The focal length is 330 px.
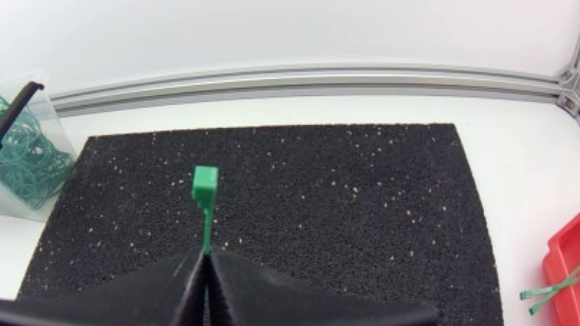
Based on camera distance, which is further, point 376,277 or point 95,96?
point 95,96

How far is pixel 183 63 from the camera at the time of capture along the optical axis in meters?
0.538

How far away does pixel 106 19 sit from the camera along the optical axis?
456mm

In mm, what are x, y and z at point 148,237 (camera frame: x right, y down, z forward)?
(-168, 92, 361)

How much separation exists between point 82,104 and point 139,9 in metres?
0.239

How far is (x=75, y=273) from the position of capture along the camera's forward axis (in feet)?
1.067

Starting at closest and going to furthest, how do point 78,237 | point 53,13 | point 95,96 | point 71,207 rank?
1. point 78,237
2. point 71,207
3. point 53,13
4. point 95,96

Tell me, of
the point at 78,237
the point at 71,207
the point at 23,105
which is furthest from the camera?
the point at 71,207

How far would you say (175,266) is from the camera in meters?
0.076

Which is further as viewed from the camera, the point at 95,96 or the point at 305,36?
the point at 95,96

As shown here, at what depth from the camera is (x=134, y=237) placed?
360 millimetres

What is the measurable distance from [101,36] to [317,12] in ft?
1.237

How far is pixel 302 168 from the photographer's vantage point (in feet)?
1.374

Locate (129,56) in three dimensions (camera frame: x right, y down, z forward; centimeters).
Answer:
(-28.2, -19.8, 52.0)

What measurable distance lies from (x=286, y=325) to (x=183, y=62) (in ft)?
1.855

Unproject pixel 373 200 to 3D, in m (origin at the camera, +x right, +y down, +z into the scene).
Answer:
(0.102, 0.043, 0.383)

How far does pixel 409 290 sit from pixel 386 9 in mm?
395

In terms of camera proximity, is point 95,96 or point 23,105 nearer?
point 23,105

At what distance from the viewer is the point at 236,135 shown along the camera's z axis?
46.4 cm

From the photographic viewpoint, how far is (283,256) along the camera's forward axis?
0.343 m

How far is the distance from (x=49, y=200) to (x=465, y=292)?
572 mm

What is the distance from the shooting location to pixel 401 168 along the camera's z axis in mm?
410

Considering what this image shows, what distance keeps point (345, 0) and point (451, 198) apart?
315 millimetres
